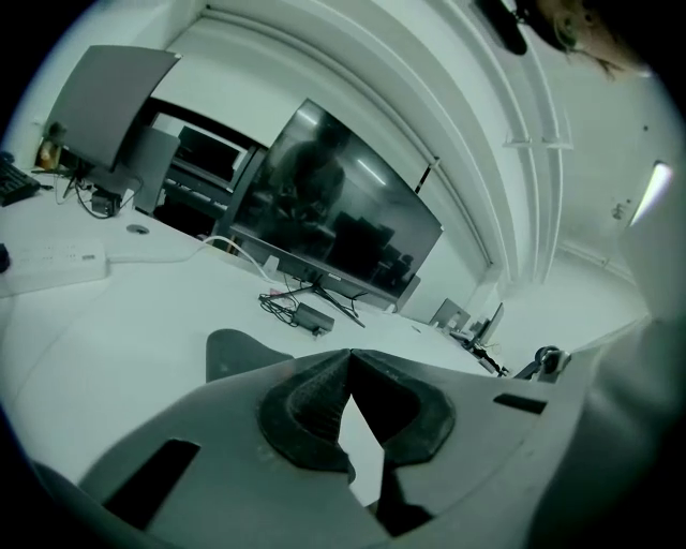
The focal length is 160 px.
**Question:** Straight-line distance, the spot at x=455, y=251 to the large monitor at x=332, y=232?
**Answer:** around 139.8 cm

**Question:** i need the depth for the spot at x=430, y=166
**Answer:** around 89.7 cm

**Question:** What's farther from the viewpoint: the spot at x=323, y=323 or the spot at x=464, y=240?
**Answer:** the spot at x=464, y=240

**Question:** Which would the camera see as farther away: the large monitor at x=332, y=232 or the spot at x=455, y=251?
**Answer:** the spot at x=455, y=251

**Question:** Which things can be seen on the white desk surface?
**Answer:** The desk holds monitors, a white power strip, a black power adapter, cables and part of a black keyboard.

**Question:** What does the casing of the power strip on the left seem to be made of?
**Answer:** It seems to be made of white plastic.

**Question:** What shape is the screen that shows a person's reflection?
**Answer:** The screen is rectangular.

